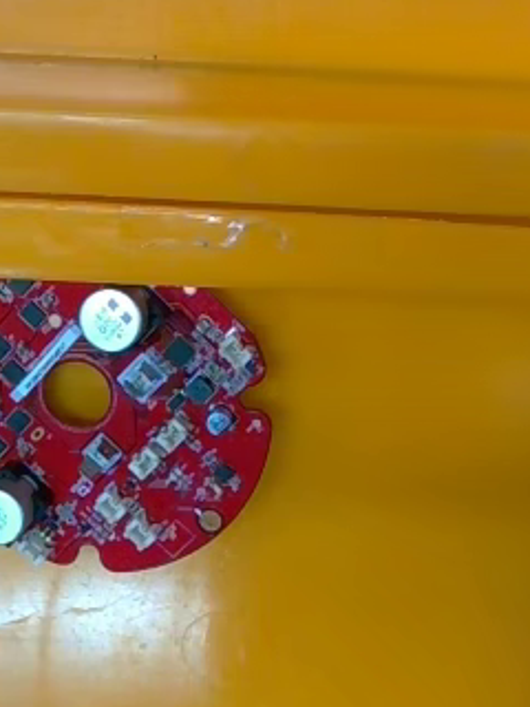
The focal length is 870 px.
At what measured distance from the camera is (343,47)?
21.1 cm

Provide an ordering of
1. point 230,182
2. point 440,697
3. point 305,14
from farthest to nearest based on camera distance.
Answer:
point 440,697 > point 305,14 > point 230,182

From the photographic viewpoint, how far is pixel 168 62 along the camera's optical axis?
0.696ft

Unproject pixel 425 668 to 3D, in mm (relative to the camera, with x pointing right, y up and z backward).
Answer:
(52, -102, -276)

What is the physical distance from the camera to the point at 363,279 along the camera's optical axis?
6.48 inches

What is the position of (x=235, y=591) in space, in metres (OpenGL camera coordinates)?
(-0.009, -0.073, -0.264)

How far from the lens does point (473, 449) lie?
248mm

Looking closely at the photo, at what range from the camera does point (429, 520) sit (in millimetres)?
256

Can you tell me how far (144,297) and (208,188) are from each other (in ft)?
0.20

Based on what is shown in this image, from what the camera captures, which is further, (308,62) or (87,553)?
(87,553)

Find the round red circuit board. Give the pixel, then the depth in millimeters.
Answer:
[157,442], 225 millimeters

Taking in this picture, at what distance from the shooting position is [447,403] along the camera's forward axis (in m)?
0.24

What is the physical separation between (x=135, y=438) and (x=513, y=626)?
0.445 ft

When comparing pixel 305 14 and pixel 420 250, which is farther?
pixel 305 14

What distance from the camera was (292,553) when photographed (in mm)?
260

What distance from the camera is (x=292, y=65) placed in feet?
0.70

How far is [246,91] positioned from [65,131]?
48 mm

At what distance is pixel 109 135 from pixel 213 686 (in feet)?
0.63
